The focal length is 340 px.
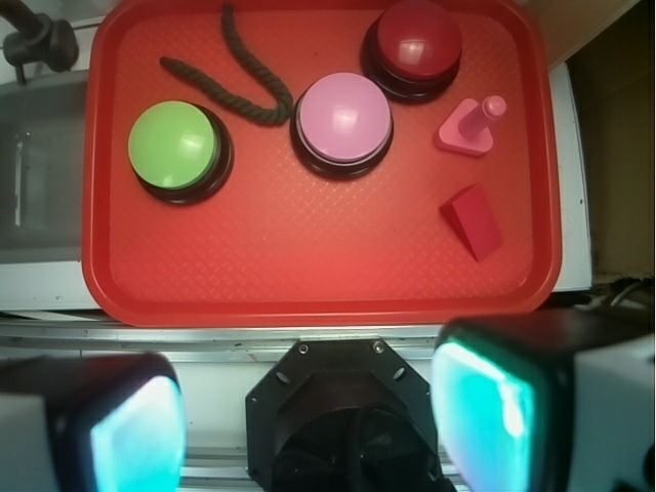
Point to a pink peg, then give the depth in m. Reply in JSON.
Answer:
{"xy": [472, 128], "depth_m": 0.266}

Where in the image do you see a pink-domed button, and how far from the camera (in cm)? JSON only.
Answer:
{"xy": [342, 121], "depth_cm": 25.3}

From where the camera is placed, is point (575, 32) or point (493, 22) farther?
point (493, 22)

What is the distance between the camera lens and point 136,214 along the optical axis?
0.284 m

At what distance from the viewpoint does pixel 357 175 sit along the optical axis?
0.282 metres

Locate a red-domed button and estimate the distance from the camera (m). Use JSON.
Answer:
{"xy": [413, 42], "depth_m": 0.258}

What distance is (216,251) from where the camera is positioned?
28.3cm

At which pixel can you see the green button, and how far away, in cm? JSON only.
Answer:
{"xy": [173, 147], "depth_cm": 25.2}

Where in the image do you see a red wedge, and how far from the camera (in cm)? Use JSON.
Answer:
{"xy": [474, 219], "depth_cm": 27.8}

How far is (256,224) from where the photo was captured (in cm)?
28.4

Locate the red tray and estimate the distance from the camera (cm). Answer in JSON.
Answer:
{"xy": [306, 268], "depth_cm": 28.4}

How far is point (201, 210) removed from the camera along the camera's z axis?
284 millimetres

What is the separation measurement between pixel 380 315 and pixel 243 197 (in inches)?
5.90

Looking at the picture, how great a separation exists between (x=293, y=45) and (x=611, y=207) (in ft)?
1.045

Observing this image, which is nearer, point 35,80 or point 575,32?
point 575,32

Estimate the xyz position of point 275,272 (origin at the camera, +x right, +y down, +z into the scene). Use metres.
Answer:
(-0.030, 0.018, 0.283)

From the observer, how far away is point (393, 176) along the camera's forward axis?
0.287 meters

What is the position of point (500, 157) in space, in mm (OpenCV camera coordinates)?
(166, -82, 290)

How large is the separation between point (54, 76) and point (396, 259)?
0.362m

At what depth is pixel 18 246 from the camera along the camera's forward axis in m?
0.289

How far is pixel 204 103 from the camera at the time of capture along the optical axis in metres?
0.287

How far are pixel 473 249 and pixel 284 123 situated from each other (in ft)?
0.629

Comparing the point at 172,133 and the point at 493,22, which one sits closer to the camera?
the point at 172,133
